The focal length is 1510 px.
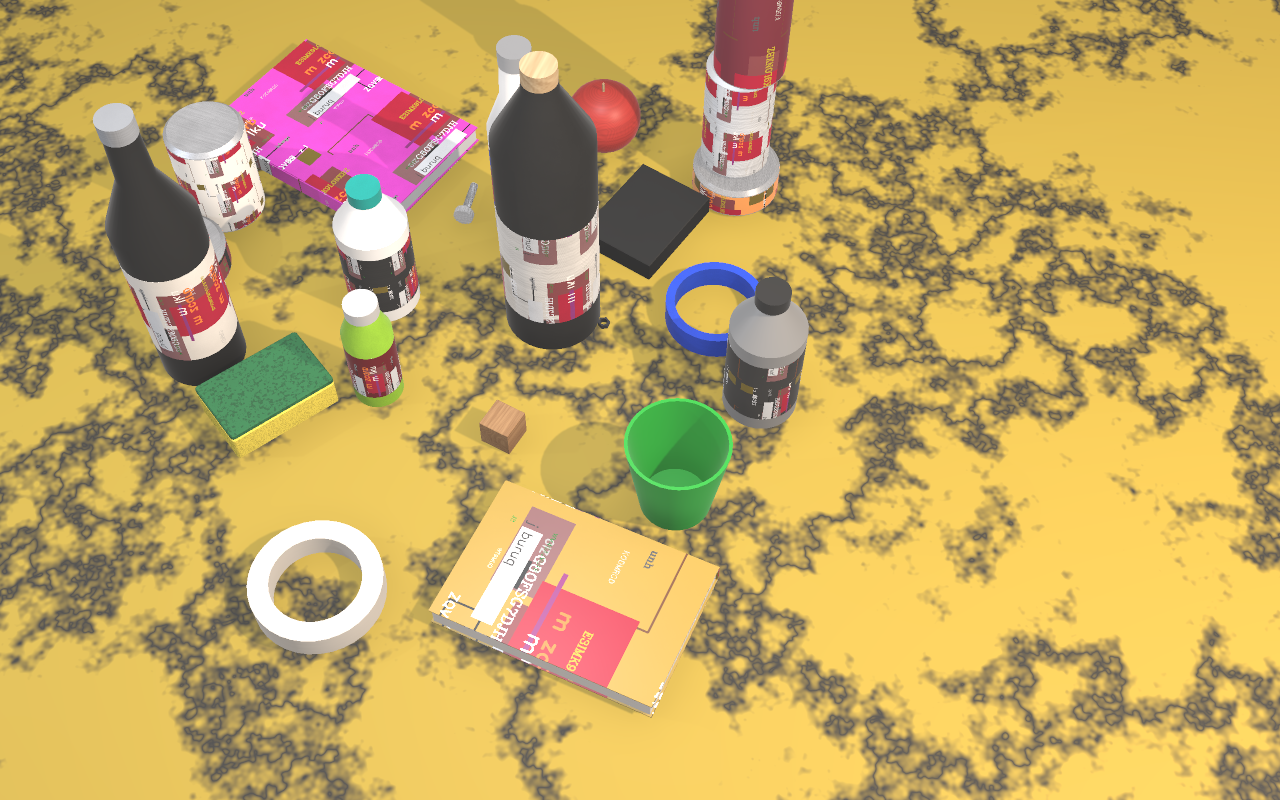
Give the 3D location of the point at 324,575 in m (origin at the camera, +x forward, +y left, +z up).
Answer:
(1.258, 0.263, -0.146)

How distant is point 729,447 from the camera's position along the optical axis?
4.026ft

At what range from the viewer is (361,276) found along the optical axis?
4.436ft

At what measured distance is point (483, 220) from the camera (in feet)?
4.847

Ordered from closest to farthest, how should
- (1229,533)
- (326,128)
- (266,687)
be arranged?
(266,687) → (1229,533) → (326,128)

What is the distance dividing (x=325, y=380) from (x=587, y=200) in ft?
0.938

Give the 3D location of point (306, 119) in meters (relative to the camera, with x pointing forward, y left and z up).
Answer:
(1.525, 0.337, 0.283)

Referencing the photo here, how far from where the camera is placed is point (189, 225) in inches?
48.02

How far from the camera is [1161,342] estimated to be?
1.403 metres

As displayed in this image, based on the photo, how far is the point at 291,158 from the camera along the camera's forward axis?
1.495 metres

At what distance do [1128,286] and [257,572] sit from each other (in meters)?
0.843

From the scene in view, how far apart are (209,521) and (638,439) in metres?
0.373

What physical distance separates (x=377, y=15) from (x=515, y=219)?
50.5cm

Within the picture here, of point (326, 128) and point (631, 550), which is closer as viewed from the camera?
point (631, 550)

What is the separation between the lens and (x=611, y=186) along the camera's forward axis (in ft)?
4.934

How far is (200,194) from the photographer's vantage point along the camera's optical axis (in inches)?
55.72

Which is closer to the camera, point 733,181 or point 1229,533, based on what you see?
point 1229,533
